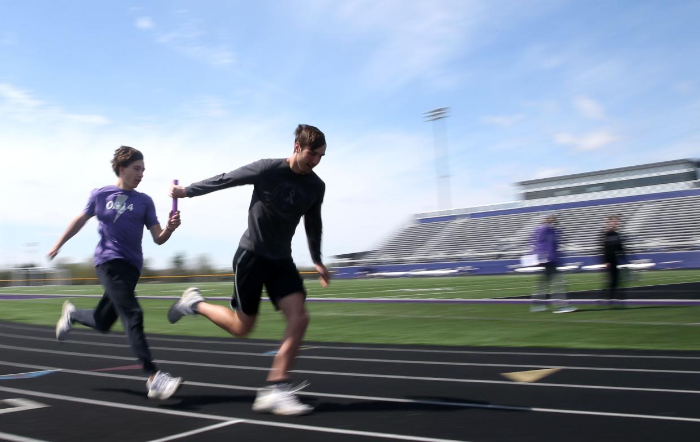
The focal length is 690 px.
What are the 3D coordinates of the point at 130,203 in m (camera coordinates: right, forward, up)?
(-1.66, 5.23, 0.13)

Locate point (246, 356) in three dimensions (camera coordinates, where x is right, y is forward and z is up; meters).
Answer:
(-1.15, 7.67, -1.50)

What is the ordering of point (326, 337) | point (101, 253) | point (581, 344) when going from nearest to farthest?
point (101, 253) < point (581, 344) < point (326, 337)

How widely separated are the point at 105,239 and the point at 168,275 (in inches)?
1769

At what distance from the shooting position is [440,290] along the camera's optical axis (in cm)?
2250

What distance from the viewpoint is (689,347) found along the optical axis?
24.9ft

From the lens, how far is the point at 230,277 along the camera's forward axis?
4619 cm

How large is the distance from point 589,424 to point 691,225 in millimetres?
41992

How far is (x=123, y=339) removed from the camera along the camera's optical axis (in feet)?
32.3

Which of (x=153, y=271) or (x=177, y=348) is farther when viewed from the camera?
(x=153, y=271)

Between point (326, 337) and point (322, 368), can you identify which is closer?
point (322, 368)

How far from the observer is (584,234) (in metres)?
47.1

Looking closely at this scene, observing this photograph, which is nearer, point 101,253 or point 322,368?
point 101,253

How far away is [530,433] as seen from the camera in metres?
3.87

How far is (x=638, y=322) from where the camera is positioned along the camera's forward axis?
34.2 feet

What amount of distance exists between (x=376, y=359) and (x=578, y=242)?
136 feet

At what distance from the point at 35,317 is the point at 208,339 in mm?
6852

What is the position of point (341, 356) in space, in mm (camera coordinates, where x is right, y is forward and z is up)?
(-91, 7453, -1463)

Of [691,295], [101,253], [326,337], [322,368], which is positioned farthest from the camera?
[691,295]

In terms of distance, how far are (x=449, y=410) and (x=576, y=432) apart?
0.92 m

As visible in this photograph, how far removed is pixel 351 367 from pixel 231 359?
5.07 feet

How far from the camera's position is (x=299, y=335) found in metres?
4.53

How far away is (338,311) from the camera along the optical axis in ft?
48.1
